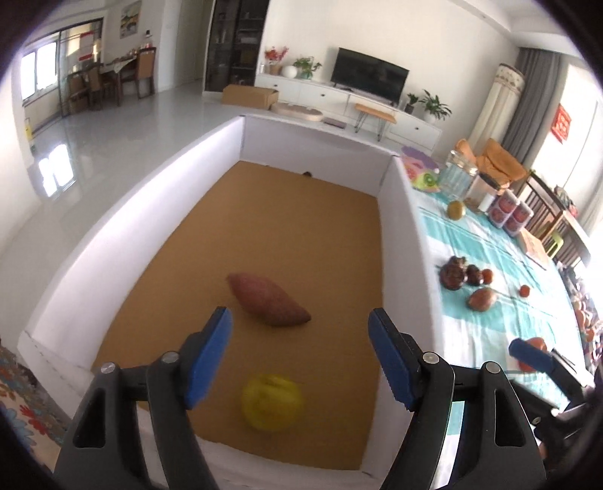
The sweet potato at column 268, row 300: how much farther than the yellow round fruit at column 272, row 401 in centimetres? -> ~6.8 centimetres
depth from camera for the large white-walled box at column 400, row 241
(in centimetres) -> ~26.7 centimetres
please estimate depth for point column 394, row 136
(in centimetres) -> ~237.7 centimetres
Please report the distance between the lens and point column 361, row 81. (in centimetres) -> ~214.4 centimetres
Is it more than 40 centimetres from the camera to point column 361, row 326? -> No
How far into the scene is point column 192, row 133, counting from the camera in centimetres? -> ~174.8 centimetres
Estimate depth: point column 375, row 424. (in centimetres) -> ~16.0 centimetres
